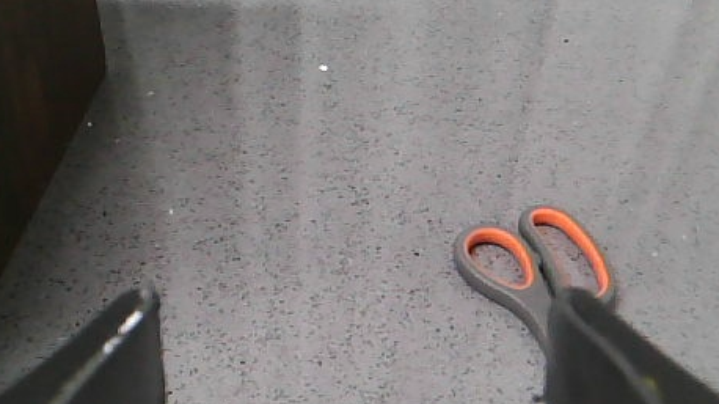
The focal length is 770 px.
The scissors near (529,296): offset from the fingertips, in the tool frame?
right 0.084 meters, down 0.136 meters and forward 0.223 meters
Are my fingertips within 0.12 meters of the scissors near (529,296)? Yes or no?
no
